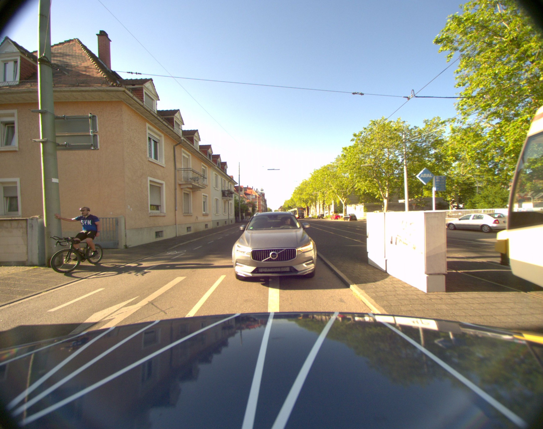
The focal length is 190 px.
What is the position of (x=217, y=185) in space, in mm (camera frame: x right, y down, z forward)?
(-7221, -4120, 25108)

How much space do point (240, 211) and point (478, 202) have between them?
117 feet

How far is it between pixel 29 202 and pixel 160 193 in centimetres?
559

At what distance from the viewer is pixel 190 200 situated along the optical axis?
16.7 metres

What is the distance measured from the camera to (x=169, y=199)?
13.3 m

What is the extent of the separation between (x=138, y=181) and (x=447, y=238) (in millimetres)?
12601

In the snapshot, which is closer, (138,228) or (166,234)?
(138,228)

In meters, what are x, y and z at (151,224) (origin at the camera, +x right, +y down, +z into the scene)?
(-7.16, 0.44, 11.33)

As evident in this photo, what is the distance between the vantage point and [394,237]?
3.99 m

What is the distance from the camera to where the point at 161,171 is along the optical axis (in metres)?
12.3

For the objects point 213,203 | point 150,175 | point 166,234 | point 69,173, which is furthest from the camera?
point 213,203

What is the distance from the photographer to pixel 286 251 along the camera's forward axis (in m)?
3.82

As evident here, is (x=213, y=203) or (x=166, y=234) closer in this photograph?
(x=166, y=234)

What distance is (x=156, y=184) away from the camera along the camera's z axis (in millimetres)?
11932

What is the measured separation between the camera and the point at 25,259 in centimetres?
577

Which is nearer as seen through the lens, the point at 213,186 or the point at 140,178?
the point at 140,178

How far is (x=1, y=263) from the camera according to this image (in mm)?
5803

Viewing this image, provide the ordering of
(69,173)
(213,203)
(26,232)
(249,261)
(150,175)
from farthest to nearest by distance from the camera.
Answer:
(213,203)
(150,175)
(69,173)
(26,232)
(249,261)

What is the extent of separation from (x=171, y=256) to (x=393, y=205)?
4776cm

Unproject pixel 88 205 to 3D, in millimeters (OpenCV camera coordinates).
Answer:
(-8891, -521, 9236)

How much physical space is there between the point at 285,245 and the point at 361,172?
32.3m

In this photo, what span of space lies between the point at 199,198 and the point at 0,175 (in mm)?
11234

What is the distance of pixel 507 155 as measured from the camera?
3154mm
